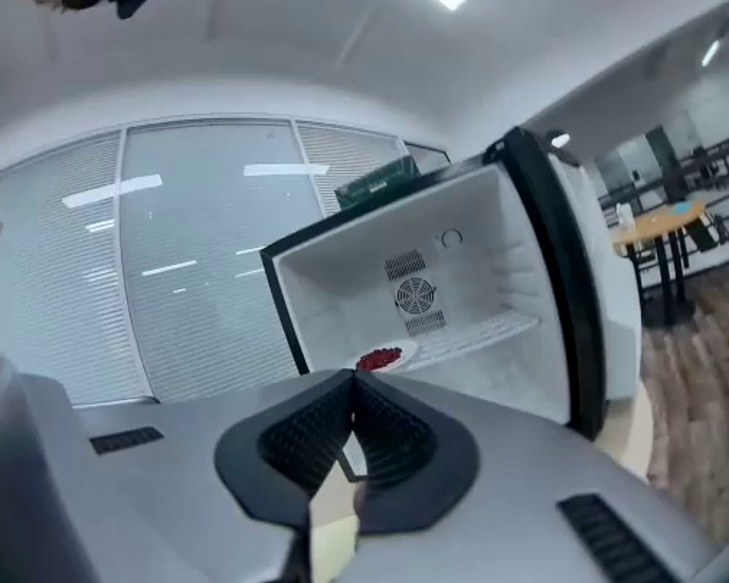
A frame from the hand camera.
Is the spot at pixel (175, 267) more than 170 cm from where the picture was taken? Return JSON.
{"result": false}

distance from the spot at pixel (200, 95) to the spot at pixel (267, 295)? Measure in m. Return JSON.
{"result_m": 1.482}

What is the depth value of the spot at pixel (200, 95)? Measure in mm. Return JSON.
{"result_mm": 907}

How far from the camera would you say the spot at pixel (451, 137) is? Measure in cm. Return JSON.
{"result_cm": 225.2}

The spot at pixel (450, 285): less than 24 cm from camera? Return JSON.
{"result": false}

